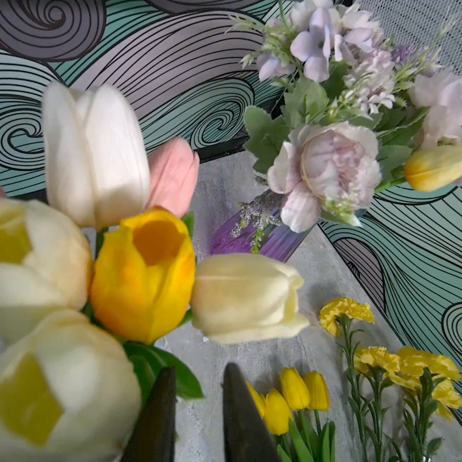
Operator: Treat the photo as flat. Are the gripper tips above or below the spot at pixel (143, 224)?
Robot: Below
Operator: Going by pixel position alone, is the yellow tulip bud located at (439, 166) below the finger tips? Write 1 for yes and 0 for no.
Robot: 0
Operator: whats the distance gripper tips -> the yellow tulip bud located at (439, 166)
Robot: Around 25.1 cm
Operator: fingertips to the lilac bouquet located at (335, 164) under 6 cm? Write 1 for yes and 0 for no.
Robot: 0
